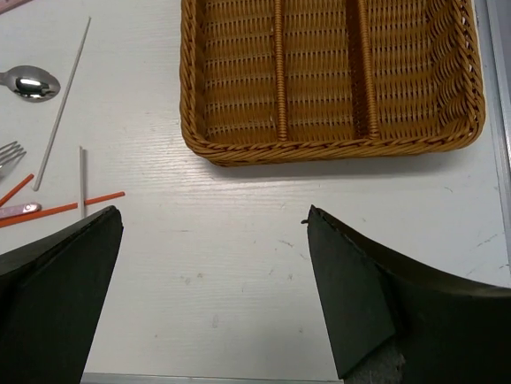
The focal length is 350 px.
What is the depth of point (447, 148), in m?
0.33
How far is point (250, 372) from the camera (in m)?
0.37
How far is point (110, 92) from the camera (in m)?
0.43
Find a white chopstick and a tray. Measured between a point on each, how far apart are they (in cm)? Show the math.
White chopstick: at (64, 101), depth: about 43.3 cm
Tray: at (315, 58), depth: about 40.6 cm
Difference across the image: about 31.2 cm
Depth difference = 43.3 - 40.6 = 2.7 cm
Total distance = sqrt(difference across the image^2 + depth difference^2) = sqrt(31.2^2 + 2.7^2) = 31.3 cm
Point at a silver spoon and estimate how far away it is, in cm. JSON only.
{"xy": [30, 82], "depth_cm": 43.5}
